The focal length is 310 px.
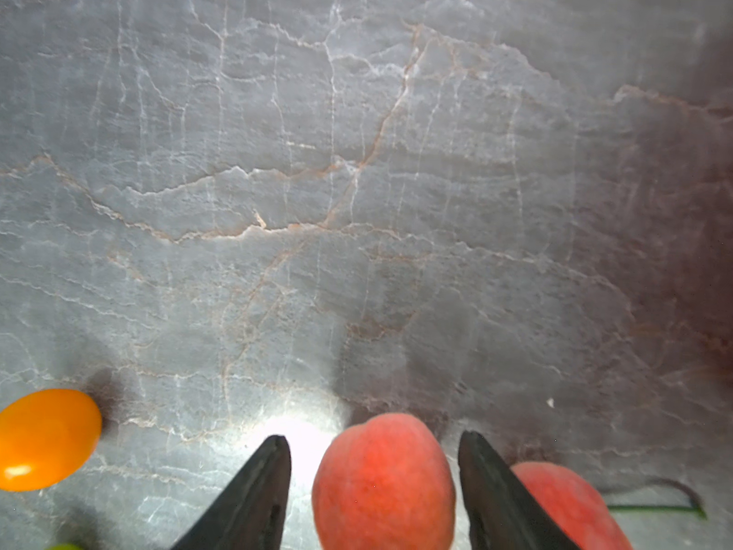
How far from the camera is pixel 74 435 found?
0.119 m

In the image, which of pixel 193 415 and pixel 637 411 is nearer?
pixel 637 411

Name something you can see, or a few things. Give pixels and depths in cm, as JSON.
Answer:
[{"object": "peach", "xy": [383, 480], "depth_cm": 8.3}]

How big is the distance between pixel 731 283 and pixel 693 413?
0.133ft

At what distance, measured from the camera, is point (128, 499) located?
13.7 centimetres

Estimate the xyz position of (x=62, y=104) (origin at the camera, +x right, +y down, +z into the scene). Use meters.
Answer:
(-0.128, -0.068, 0.133)

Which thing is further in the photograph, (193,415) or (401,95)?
(193,415)

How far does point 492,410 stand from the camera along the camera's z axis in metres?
0.109

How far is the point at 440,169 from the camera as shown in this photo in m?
0.108

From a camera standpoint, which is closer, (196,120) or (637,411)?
(637,411)

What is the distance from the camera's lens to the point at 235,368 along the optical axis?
0.411ft

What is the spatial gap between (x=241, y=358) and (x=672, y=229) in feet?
0.515

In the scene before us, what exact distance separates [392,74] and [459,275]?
71 mm

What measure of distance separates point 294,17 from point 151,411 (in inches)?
6.23

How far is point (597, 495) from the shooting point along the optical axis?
0.288 feet

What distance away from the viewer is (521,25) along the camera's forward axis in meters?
0.101

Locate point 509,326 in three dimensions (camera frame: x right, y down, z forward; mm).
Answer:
(50, 17, 106)

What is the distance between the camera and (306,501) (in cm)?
12.3
